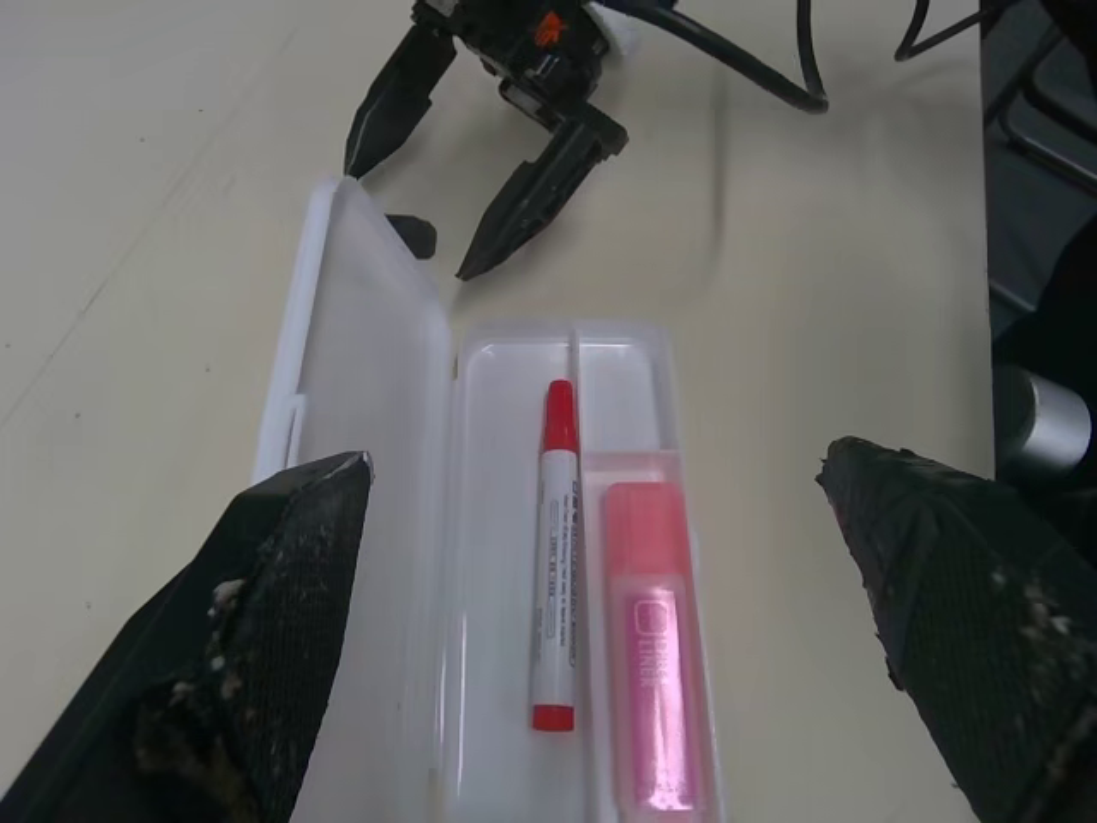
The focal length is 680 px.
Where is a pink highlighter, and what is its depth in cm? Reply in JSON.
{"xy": [653, 660], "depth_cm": 21.6}
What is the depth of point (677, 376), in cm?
27.7
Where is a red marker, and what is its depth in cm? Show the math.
Position in the image: (556, 564)
Edge pixels: (551, 731), (560, 381)
Size in the image = √((560 - 551)² + (731 - 381)²) = 350 px
True size ≈ 12.5 cm
Distance from the camera = focal length × true size / size in the image = 680 × 12.5 / 350 = 24.3 cm
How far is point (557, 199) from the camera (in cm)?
26.0
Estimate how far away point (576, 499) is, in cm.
25.2
